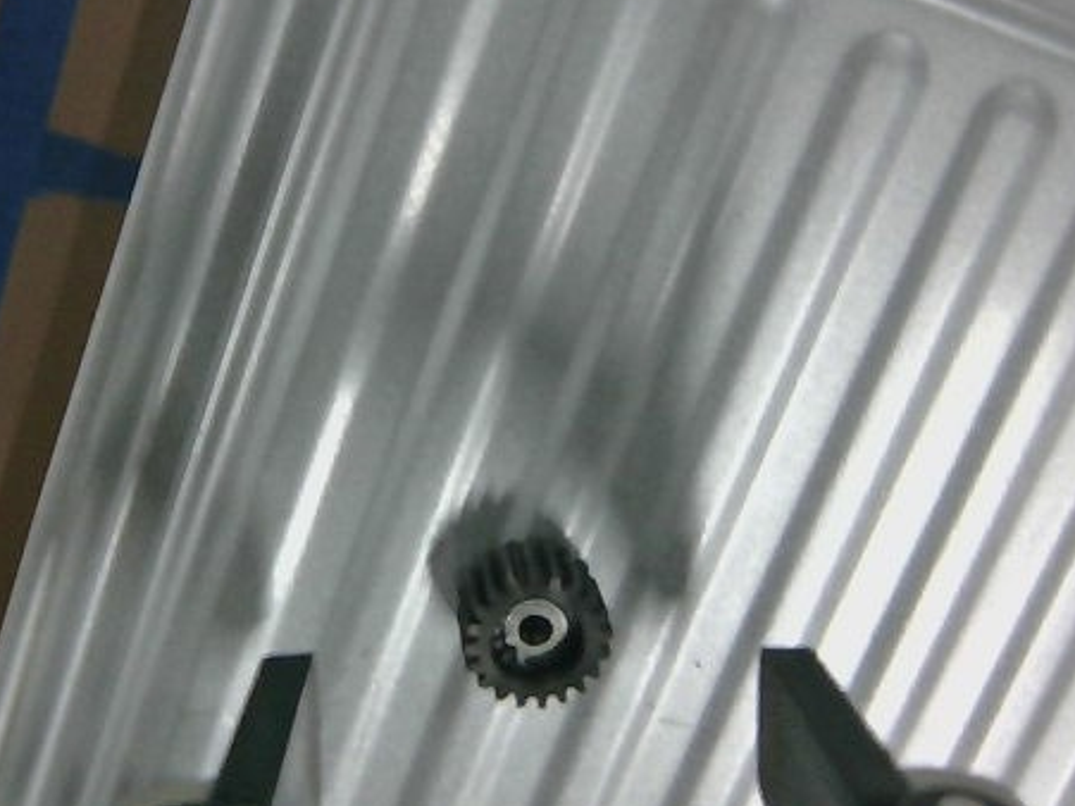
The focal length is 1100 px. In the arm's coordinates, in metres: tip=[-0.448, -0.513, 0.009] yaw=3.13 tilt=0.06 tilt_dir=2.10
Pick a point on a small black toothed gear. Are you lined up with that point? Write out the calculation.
Small black toothed gear: at (535, 628)
Going straight down, the gripper lands at: (537, 712)
Error right in the picture ~ 0.000 m
Error up in the picture ~ 0.012 m
Picture right, in the arm's axes = (cos(yaw), sin(yaw)) = (cos(3.13), sin(3.13)) = (-1.000, 0.012)
Picture up, in the arm's axes = (-sin(yaw), cos(yaw)) = (-0.012, -1.000)
Move = error right * picture right + error up * picture up = 0.000 * (-1.000, 0.012) + 0.012 * (-0.012, -1.000) = (0.000, -0.012) m
New position = tip + move = (-0.448, -0.513) + (0.000, -0.012) = (-0.448, -0.525) m
Distance to move = sqrt(0.000**2 + (-0.012)**2) = 0.012 m
Lined up (within 0.02 m)? 0.012 < 0.02, so yes
